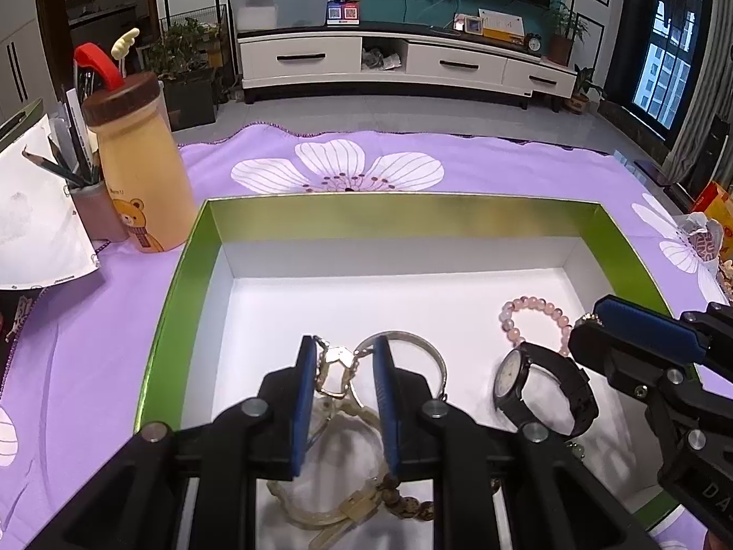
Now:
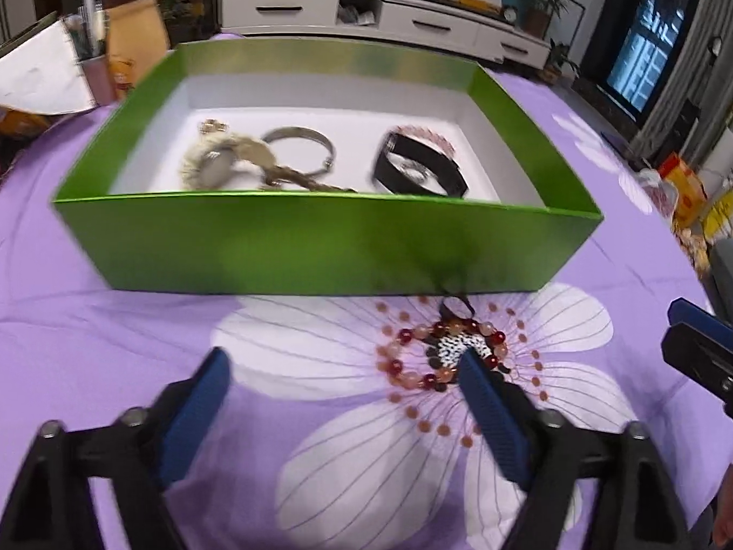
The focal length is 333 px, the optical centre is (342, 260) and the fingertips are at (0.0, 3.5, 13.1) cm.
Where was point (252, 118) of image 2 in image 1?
[322, 302]
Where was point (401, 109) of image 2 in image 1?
[502, 266]
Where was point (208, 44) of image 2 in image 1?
[248, 200]
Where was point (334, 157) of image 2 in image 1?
[446, 379]
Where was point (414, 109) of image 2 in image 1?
[518, 262]
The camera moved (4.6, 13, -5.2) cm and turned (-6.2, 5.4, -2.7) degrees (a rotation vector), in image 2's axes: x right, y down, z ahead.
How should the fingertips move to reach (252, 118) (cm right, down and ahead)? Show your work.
In image 1: (322, 302)
Lens distortion: too large to triangulate
Estimated depth ≈ 27.2 cm
Right of the camera ≈ -8.1 cm
Down from the camera ≈ -12.8 cm
From the fingertips = (right, down, depth) - fingertips = (-8.1, -12.8, 27.2) - (0.0, 3.5, 13.1) = (-8.1, -16.3, 14.1) cm
Between the fingers? no
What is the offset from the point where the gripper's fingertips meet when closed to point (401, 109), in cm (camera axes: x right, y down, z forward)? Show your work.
In image 1: (502, 266)
Lens distortion: too large to triangulate
Estimated depth ≈ 29.7 cm
Right of the camera ≈ 5.7 cm
Down from the camera ≈ -14.7 cm
From the fingertips = (right, down, depth) - fingertips = (5.7, -14.7, 29.7) - (0.0, 3.5, 13.1) = (5.7, -18.2, 16.6) cm
Between the fingers? no
